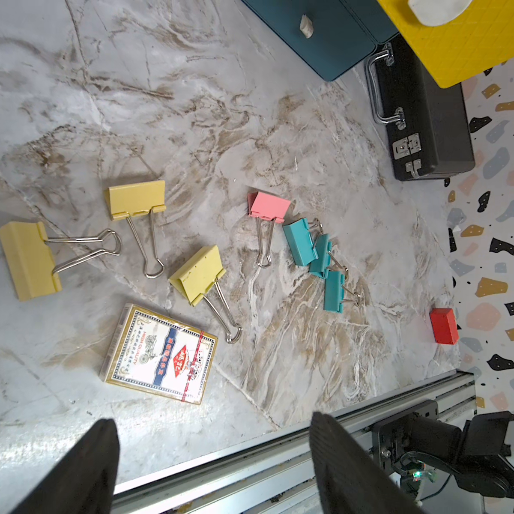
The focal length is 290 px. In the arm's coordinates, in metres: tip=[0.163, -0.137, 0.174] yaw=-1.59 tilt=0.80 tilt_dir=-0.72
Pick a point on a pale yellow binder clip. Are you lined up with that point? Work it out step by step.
Pale yellow binder clip: pixel (198, 275)
Going straight down, the gripper lands at: (100, 355)
Gap right in the picture ≈ 0.081 m
Gap up in the picture ≈ 0.062 m
Picture right, in the arm's axes = (cos(yaw), sin(yaw)) = (cos(-1.59), sin(-1.59)) = (-0.019, -1.000)
Picture up, in the arm's axes = (-sin(yaw), cos(yaw)) = (1.000, -0.019)
Move = gap right · picture right + gap up · picture up = 0.081 · (-0.019, -1.000) + 0.062 · (1.000, -0.019) = (0.060, -0.082) m
Goal = tip + move = (0.163, -0.137) + (0.060, -0.082) = (0.223, -0.219) m
Length of the move = √(0.060² + (-0.082)²) = 0.102 m
Lined up (within 0.02 m)? 0.102 ≥ 0.02, so no
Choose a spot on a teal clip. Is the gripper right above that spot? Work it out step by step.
Teal clip: pixel (295, 231)
Going straight down, the gripper lands at: (100, 355)
Gap right in the picture ≈ 0.210 m
Gap up in the picture ≈ 0.116 m
Picture right, in the arm's axes = (cos(yaw), sin(yaw)) = (cos(-1.59), sin(-1.59)) = (-0.019, -1.000)
Picture up, in the arm's axes = (-sin(yaw), cos(yaw)) = (1.000, -0.019)
Move = gap right · picture right + gap up · picture up = 0.210 · (-0.019, -1.000) + 0.116 · (1.000, -0.019) = (0.112, -0.212) m
Goal = tip + move = (0.163, -0.137) + (0.112, -0.212) = (0.275, -0.349) m
Length of the move = √(0.112² + (-0.212)²) = 0.240 m
Lined up (within 0.02 m)? 0.240 ≥ 0.02, so no
